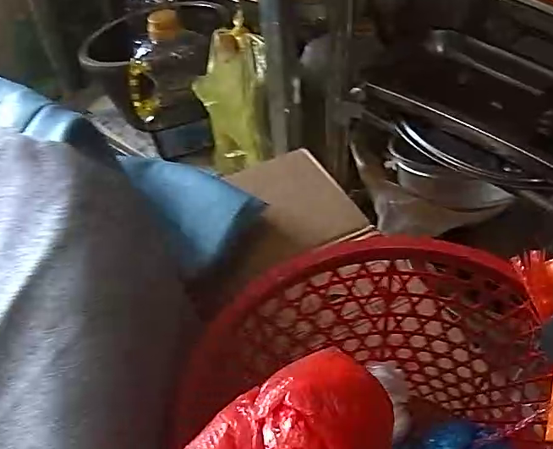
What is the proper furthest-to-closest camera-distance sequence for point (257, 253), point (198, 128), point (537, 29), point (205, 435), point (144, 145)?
1. point (144, 145)
2. point (198, 128)
3. point (537, 29)
4. point (257, 253)
5. point (205, 435)

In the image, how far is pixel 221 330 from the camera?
259 mm

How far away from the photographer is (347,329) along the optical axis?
319mm

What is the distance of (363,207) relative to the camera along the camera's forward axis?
66.5cm

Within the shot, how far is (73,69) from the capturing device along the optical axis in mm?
1036

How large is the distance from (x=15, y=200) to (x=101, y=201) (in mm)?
52

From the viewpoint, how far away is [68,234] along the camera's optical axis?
23.0 centimetres

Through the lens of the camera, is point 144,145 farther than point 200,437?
Yes

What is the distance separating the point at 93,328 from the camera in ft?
0.67

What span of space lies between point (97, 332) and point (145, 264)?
5.5 centimetres

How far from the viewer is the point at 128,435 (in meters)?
0.19

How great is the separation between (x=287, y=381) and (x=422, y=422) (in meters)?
0.28

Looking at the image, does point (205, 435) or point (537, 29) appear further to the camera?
point (537, 29)

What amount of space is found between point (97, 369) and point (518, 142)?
1.358ft

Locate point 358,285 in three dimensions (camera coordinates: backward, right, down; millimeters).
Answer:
(-303, 48, 35)

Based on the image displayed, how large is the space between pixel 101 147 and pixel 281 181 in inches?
8.79

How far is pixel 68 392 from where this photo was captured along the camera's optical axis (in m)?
0.18

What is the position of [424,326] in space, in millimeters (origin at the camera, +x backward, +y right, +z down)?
(-317, 94, 63)

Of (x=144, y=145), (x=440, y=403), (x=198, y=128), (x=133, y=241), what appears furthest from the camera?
(x=144, y=145)

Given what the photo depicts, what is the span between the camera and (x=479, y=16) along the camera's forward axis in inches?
30.29

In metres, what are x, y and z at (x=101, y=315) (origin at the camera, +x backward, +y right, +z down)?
(-0.211, -0.075, 0.036)

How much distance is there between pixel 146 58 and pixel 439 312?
2.121 ft

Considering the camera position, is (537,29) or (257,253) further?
(537,29)
